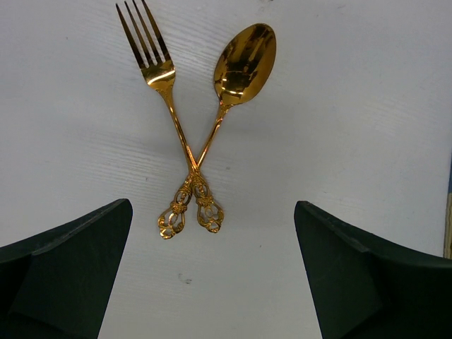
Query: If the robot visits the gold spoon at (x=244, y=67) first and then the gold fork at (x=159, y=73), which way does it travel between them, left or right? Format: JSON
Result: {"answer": "left"}
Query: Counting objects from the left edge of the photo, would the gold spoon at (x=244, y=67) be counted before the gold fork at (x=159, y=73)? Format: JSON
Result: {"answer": "no"}
